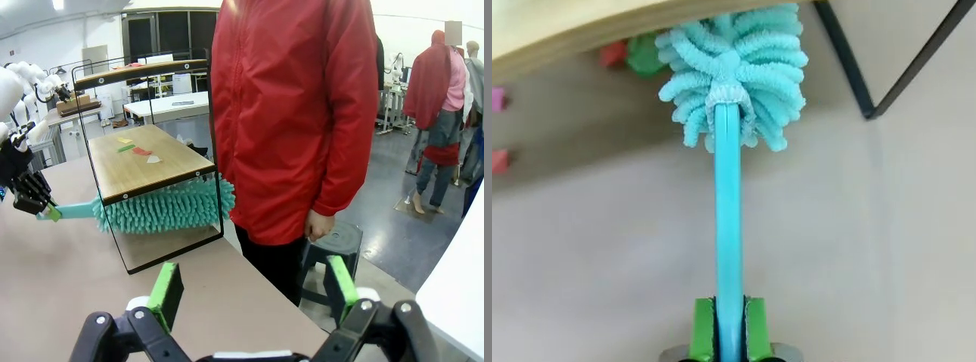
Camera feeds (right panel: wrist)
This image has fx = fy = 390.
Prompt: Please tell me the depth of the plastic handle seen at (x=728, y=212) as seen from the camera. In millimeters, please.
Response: 131 mm

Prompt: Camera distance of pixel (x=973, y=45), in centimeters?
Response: 30.1 cm

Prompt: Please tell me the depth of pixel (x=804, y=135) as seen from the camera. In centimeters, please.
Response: 27.4 cm

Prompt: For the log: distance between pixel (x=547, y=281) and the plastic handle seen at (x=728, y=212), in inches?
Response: 7.1 in

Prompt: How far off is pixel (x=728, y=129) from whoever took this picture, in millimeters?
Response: 135 mm

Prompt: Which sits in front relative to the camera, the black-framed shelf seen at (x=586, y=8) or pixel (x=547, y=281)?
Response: the black-framed shelf seen at (x=586, y=8)

